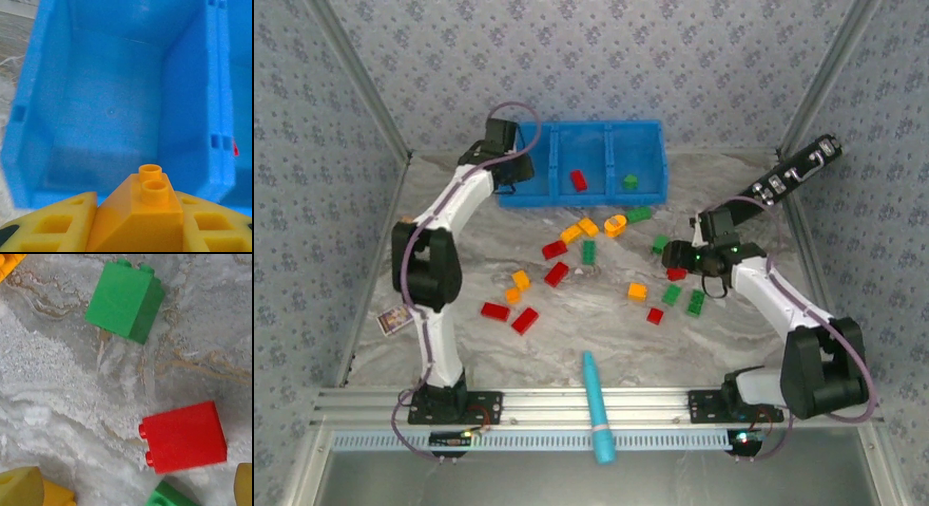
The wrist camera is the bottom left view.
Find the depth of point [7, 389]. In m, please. 0.228 metres, roughly.
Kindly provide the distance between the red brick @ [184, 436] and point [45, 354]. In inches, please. Just about 5.0 inches.
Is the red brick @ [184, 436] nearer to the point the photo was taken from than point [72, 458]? yes
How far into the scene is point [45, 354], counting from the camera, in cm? About 21.6 centimetres.
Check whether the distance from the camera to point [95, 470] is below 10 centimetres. no
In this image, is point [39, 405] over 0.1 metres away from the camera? yes
